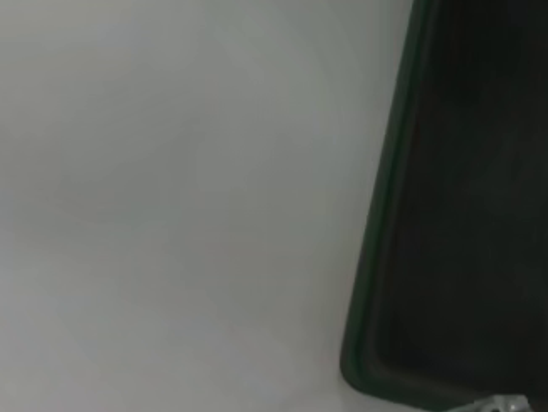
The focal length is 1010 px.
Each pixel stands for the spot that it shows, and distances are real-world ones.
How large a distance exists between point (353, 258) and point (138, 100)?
0.07m

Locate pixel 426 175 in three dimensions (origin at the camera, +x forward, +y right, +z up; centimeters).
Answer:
(28.3, 4.2, 0.8)

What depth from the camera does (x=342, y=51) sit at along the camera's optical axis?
303mm

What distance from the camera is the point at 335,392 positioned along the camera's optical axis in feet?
0.89

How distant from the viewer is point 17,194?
0.27 meters

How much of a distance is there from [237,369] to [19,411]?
0.06m

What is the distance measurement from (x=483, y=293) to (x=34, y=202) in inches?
4.80

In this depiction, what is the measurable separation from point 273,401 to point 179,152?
0.07m

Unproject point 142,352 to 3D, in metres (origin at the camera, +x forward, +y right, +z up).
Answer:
(0.262, -0.034, -0.038)

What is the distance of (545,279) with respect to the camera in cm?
28.1

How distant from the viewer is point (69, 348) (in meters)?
0.26

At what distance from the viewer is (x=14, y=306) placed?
0.26m

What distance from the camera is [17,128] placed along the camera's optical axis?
27.2 cm

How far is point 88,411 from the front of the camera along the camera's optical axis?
255 millimetres

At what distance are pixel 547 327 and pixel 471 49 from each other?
0.274ft

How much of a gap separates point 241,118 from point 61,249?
0.06 metres

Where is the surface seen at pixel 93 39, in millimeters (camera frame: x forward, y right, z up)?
(285, -49, 45)

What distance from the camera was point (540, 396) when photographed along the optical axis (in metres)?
0.27
